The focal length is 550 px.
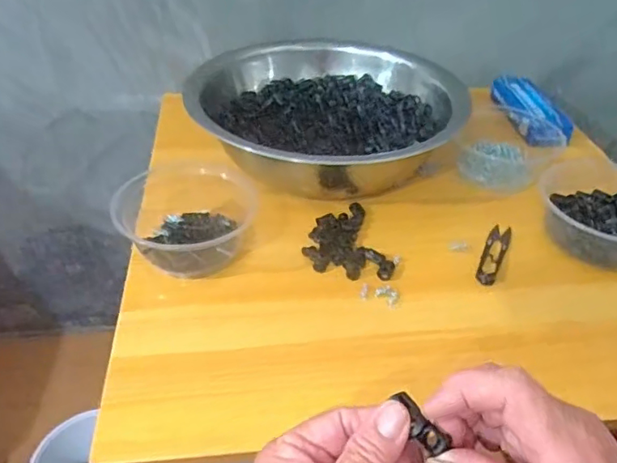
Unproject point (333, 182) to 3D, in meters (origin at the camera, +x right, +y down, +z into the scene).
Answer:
(0.027, -0.054, 0.605)

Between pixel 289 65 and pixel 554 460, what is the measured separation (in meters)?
0.585

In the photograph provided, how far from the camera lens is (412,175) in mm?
649

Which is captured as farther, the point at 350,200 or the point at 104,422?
the point at 350,200

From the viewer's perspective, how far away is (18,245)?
0.992 metres

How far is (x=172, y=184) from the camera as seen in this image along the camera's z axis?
24.64 inches

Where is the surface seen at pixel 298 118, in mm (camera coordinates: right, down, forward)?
(-14, -152, 746)

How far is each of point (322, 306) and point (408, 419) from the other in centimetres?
26.4

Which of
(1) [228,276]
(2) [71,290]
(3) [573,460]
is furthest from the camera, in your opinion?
(2) [71,290]

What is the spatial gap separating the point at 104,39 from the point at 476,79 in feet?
1.825

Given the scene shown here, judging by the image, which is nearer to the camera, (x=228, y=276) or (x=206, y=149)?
(x=228, y=276)

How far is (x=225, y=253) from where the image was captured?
0.539 m

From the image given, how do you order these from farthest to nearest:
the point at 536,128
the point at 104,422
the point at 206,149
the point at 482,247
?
1. the point at 536,128
2. the point at 206,149
3. the point at 482,247
4. the point at 104,422

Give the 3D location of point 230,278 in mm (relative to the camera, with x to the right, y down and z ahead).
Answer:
(-74, 44, 524)

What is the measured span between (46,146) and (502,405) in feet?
2.712

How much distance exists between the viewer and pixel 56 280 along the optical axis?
1.033 m

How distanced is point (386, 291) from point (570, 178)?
0.295 metres

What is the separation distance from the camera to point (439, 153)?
0.661m

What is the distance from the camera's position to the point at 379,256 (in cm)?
55.4

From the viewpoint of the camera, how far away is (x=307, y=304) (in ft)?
1.655

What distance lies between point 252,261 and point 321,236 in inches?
3.16

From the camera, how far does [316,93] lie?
77.3cm

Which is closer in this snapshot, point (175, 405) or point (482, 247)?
point (175, 405)
